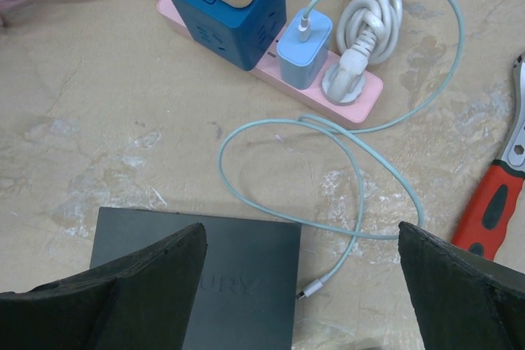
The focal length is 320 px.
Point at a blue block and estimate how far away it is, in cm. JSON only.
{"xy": [301, 55], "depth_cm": 21.9}
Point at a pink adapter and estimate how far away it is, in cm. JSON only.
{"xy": [349, 116], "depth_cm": 25.7}
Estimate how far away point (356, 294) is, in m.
0.264
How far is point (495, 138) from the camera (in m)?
0.284
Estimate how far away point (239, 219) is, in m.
0.251
